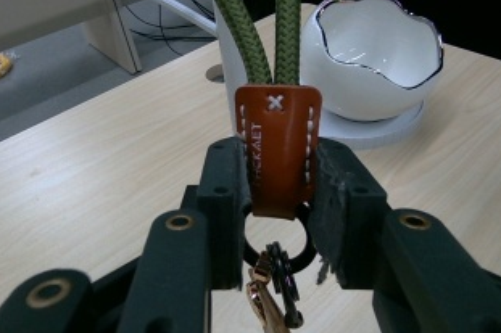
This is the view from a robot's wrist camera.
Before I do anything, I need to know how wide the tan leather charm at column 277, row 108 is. roughly 1.8 centimetres
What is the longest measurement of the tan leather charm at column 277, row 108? I'd say 3.5 centimetres.
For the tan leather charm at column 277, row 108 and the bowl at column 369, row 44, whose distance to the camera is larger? The bowl lies farther out.
